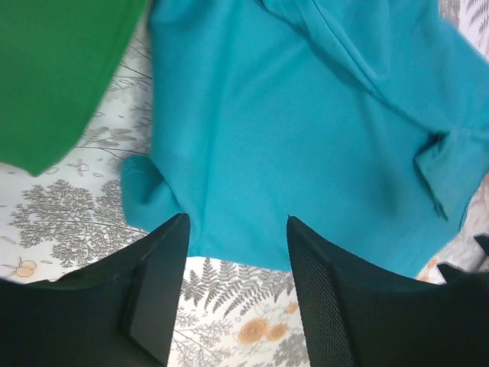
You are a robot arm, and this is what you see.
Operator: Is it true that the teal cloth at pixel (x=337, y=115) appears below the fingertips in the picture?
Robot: No.
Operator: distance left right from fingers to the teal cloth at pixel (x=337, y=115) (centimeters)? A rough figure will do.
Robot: Just about 10 cm right.
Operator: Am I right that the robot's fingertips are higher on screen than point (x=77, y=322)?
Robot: Yes.
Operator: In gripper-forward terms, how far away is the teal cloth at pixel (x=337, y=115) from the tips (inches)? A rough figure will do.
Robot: Looks like 6 in.
